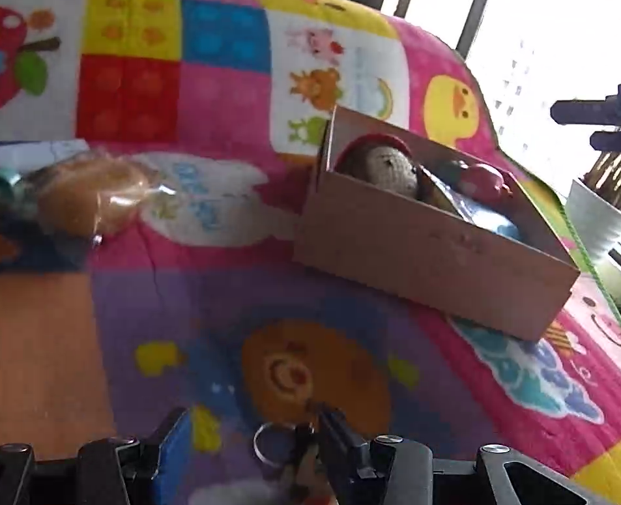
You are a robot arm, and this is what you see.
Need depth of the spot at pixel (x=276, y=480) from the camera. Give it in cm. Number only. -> 18.4
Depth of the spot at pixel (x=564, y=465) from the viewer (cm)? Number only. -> 24.1
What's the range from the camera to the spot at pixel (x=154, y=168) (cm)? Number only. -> 38.3
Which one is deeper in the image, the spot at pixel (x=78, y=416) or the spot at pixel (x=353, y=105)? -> spot at pixel (x=353, y=105)
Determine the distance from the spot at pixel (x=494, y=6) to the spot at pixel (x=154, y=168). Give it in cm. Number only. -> 279.1
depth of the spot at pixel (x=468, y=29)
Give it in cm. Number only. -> 258.4
